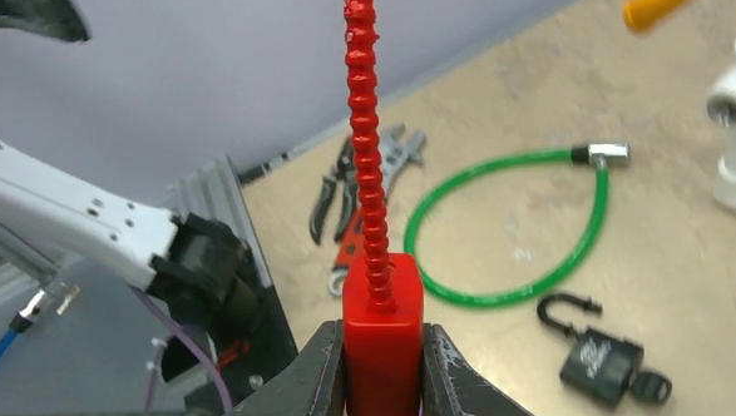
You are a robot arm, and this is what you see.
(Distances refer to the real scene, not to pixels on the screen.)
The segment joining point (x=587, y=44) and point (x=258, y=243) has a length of 495 mm.
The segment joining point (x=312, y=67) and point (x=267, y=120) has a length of 102 mm.
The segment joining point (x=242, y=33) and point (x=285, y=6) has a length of 64 mm.
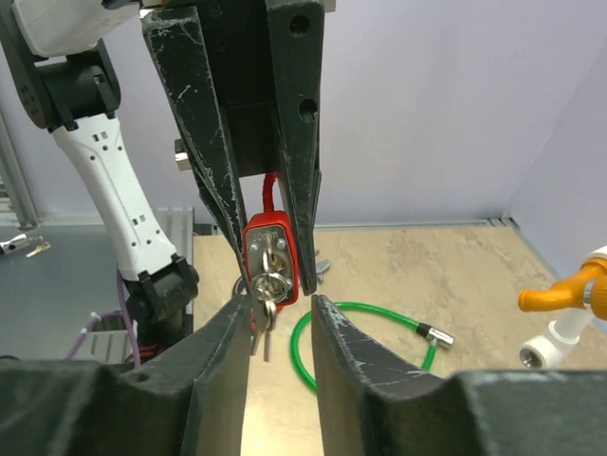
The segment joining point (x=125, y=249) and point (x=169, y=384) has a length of 457 mm.
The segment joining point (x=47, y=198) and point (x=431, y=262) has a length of 740 mm.
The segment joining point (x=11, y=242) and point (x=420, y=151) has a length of 775 mm.
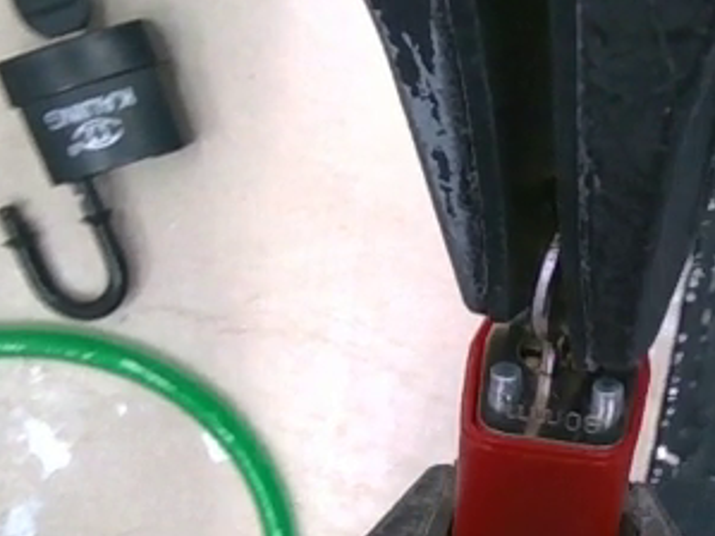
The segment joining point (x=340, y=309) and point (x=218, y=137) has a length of 82 mm.
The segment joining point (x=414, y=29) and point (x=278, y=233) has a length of 354 mm.
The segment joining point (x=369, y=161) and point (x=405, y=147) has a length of 15 mm.
